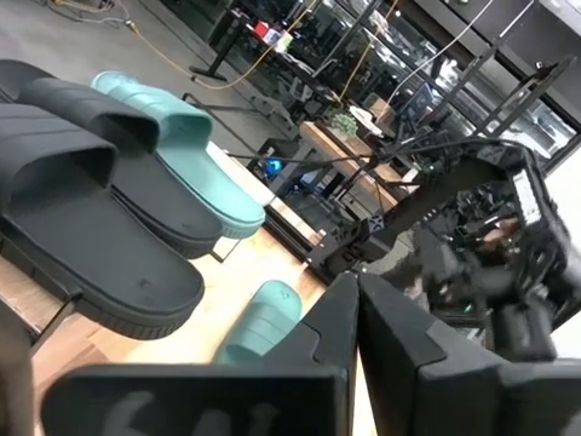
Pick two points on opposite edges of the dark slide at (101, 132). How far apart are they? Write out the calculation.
True size ≈ 24.1 cm
Endpoints: (20, 62), (221, 234)
Size in pixels = √((221 − 20)² + (234 − 62)²) = 265 px
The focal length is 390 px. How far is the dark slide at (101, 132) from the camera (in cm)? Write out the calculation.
Depth = focal length × true size ÷ size in pixels = 390 × 24.1 ÷ 265 = 35.5 cm
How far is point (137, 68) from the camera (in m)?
3.461
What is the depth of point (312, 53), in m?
4.382
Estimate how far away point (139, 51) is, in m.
3.820
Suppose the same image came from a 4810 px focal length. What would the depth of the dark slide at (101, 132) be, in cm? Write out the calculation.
Depth = focal length × true size ÷ size in pixels = 4810 × 24.1 ÷ 265 = 437.4 cm
